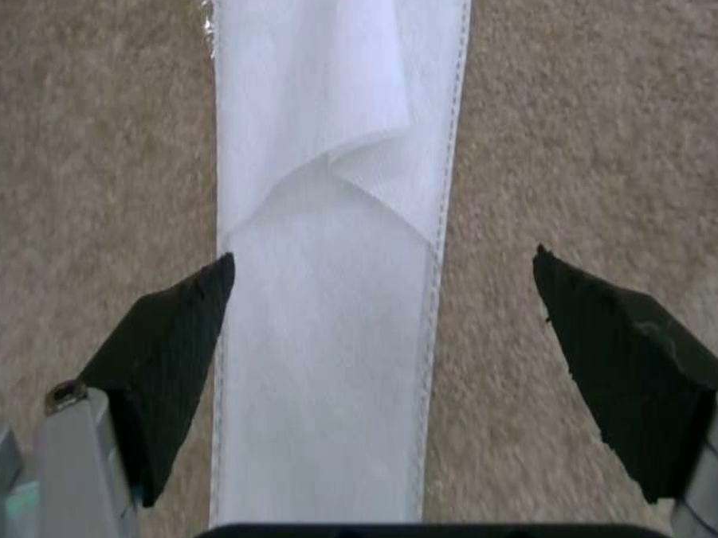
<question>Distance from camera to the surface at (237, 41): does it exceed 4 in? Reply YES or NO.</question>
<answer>YES</answer>
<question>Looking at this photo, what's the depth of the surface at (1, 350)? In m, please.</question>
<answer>0.166</answer>
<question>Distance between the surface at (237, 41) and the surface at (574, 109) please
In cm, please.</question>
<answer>14.0</answer>
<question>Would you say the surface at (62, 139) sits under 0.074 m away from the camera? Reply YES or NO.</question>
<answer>NO</answer>
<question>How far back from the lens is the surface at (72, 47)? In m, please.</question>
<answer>0.174</answer>
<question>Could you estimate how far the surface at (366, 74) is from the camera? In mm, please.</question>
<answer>150</answer>
